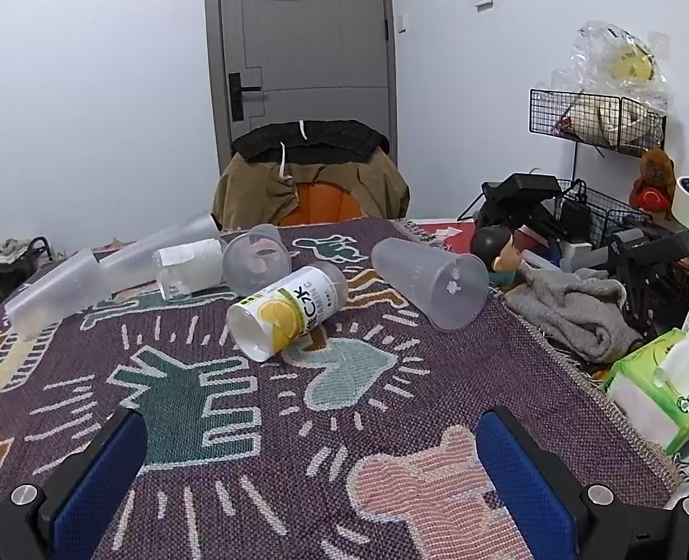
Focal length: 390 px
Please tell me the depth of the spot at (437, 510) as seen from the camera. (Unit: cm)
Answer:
22.2
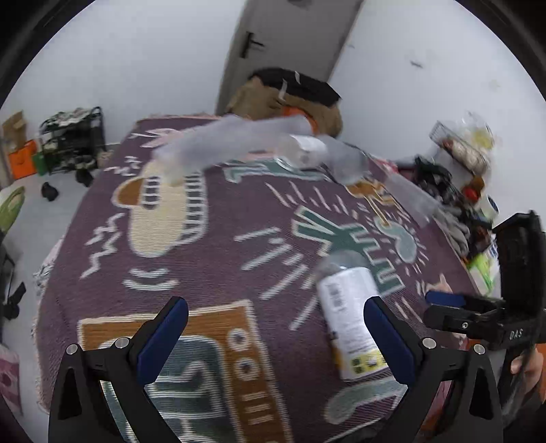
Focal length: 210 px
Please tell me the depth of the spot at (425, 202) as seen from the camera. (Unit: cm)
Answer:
39.4
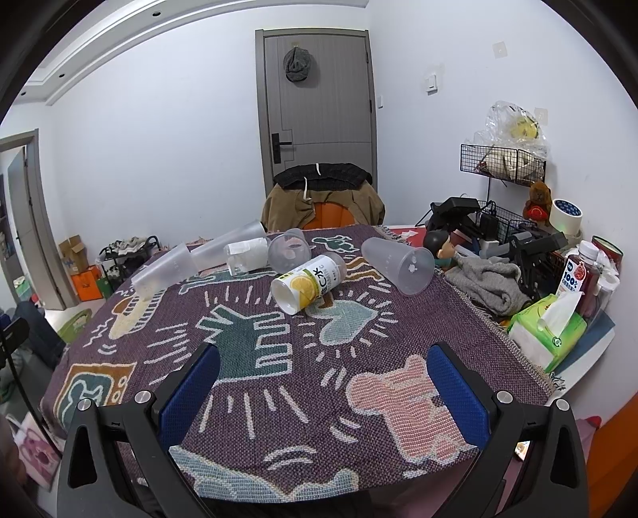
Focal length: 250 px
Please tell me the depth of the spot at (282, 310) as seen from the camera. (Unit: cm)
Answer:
39.3
